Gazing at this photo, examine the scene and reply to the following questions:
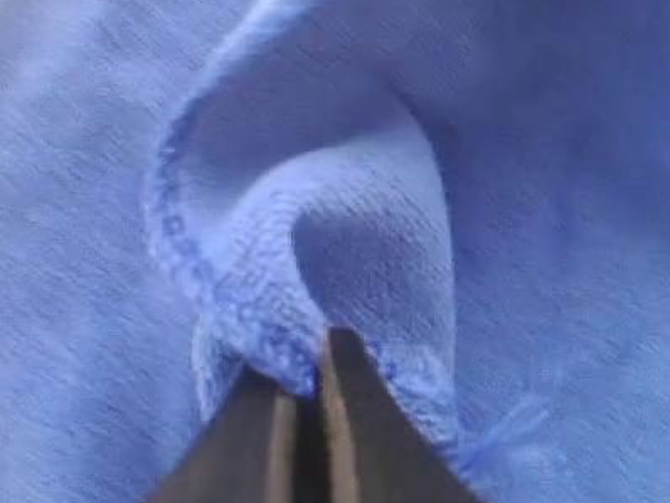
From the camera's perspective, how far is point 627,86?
166 millimetres

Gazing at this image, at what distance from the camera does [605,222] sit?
0.166m

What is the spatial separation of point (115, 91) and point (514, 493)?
10.5 cm

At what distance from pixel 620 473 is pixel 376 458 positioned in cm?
9.2

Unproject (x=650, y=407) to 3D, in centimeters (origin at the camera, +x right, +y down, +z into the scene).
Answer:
(5.8, 2.9, 16.2)

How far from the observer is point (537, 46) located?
165 millimetres

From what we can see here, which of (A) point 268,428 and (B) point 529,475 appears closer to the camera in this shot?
(A) point 268,428

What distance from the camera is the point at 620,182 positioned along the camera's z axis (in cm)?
16.7

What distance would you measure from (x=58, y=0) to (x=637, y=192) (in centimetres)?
12.0

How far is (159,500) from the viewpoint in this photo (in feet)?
0.253

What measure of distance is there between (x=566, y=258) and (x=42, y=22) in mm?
112

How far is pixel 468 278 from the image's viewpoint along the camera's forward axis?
0.162 meters

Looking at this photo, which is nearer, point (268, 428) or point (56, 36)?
point (268, 428)

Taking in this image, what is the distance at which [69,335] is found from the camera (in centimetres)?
15.6

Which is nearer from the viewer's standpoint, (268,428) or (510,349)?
(268,428)

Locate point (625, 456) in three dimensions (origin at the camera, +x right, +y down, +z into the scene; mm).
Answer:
(53, 37, 160)

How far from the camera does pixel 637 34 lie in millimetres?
164

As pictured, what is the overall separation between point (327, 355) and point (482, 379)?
6.2 centimetres

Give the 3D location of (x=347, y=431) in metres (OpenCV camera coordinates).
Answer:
(0.001, 0.019, 0.089)

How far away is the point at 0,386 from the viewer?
0.504 ft
